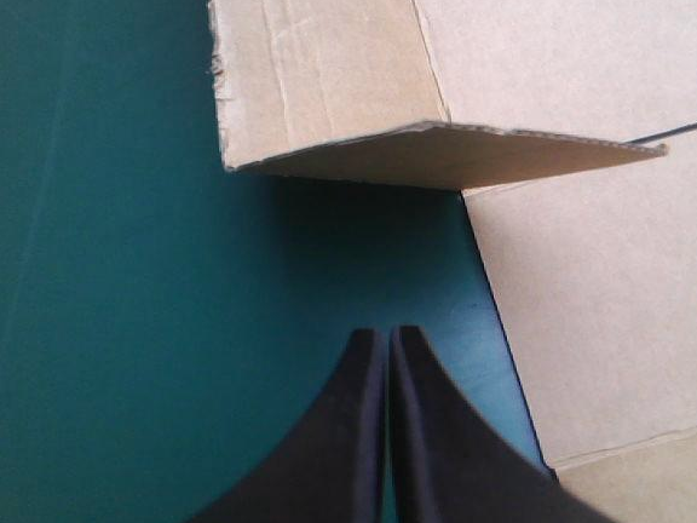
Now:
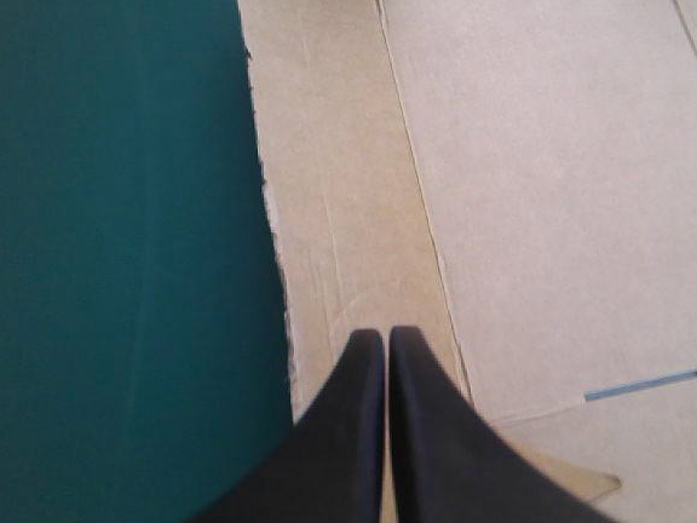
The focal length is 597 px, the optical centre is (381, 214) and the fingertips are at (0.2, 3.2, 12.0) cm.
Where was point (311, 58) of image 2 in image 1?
out of view
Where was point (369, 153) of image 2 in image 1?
out of view
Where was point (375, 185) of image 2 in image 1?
out of view
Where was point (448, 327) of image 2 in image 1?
[430, 79]
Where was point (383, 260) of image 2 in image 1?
out of view
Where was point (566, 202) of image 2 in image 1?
out of view
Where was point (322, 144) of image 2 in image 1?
out of view
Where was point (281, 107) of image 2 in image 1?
out of view
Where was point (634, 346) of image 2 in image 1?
[670, 87]
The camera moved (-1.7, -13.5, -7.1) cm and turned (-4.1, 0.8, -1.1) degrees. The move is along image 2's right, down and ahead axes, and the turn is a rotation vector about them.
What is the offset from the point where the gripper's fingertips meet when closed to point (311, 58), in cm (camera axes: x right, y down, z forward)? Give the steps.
Match in image 1: out of view, so can't triangulate
Depth ≈ 34.1 cm
Right of the camera = (x − centre x) × depth / focal length = (311 − 381) × 34.1 / 597 = -4.0 cm
Down from the camera = (y − centre y) × depth / focal length = (58 − 214) × 34.1 / 597 = -8.9 cm
From the fingertips = (right, down, depth) − fingertips = (-4.0, -8.9, 34.1) − (0.2, 3.2, 12.0) = (-4.2, -12.1, 22.1) cm
Between the fingers? no
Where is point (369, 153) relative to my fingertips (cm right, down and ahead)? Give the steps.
Match in image 1: out of view, so can't triangulate
Depth ≈ 33.7 cm
Right of the camera = (x − centre x) × depth / focal length = (369 − 381) × 33.7 / 597 = -0.7 cm
Down from the camera = (y − centre y) × depth / focal length = (153 − 214) × 33.7 / 597 = -3.4 cm
From the fingertips = (right, down, depth) − fingertips = (-0.7, -3.4, 33.7) − (0.2, 3.2, 12.0) = (-0.9, -6.6, 21.7) cm
Between the fingers? no
